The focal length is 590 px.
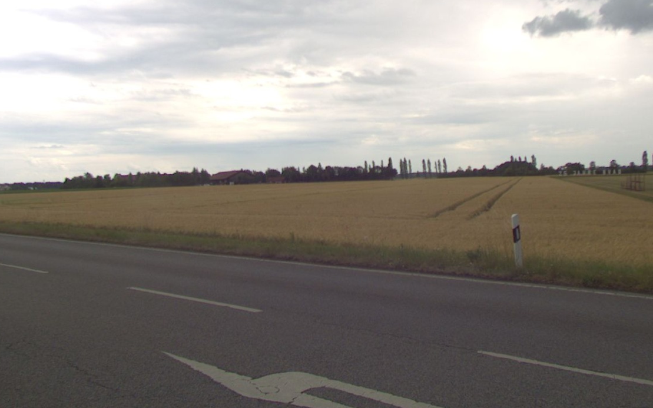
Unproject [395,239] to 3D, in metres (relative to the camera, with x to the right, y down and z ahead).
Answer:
(2.11, 1.03, 17.93)

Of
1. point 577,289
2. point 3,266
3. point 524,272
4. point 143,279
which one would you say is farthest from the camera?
point 3,266

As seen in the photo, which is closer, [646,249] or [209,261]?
[209,261]

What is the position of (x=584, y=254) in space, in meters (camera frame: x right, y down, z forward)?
(5.90, 1.10, 13.51)

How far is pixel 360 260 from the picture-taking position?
470 inches

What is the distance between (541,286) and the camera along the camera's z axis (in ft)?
29.7

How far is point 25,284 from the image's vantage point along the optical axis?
10116 mm

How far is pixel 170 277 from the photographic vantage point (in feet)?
35.5

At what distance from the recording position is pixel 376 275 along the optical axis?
34.7 feet

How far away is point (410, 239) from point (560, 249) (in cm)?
452

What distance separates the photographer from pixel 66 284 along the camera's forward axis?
993 cm

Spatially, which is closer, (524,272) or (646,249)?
(524,272)

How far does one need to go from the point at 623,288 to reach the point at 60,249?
14.6 m

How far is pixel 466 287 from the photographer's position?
358 inches

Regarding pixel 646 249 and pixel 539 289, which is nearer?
pixel 539 289

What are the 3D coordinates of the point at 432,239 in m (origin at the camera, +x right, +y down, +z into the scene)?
(3.17, 1.03, 17.65)

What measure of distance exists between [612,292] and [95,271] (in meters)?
9.35

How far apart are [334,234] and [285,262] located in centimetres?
718

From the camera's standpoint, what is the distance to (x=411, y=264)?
10979mm

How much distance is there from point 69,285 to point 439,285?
6.12 meters

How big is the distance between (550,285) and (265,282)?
4.51 meters

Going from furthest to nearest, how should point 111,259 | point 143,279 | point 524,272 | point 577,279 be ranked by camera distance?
point 111,259
point 143,279
point 524,272
point 577,279

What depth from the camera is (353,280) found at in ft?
33.0
